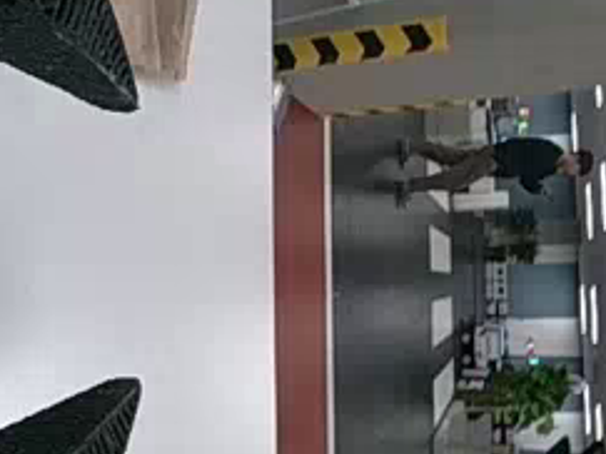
Which is nearer to the camera, would you say: the point at (534, 13) or the point at (317, 111)?

Checking the point at (534, 13) against the point at (317, 111), the one with less depth is the point at (534, 13).

Range to the point at (340, 357)?

The distance from the camera to the point at (340, 357) is 3.24 m.

How far does the camera sit from the point at (387, 48)?

The range from the camera to the point at (387, 48) is 2.14 m.

From the camera, how far is the point at (300, 258)?

Along the camera's viewing axis, the point at (300, 258) is 2.75 m out.

Find the depth of the point at (405, 230).

The image puts the point at (405, 230) at a depth of 5.18 m.

If you measured straight from the point at (340, 357) to the point at (317, 111) with a ruler, what would you get?

The distance from the point at (340, 357) to the point at (317, 111) is 1.45 m.

